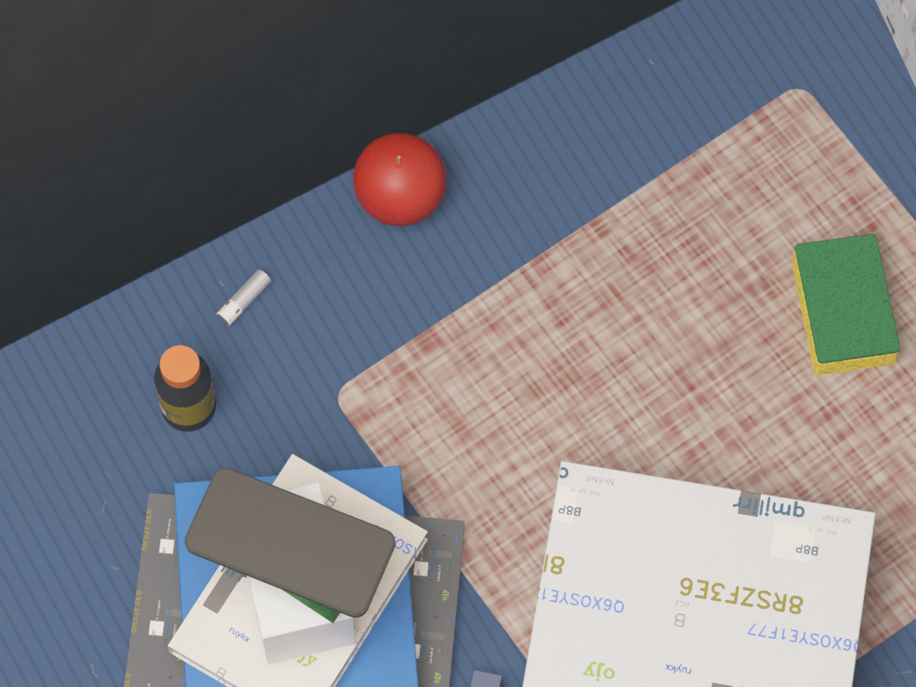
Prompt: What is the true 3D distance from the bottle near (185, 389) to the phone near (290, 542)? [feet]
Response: 0.7

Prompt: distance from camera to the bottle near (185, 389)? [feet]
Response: 8.4

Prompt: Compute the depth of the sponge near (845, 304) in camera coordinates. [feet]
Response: 8.7

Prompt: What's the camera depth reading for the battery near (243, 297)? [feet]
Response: 8.7

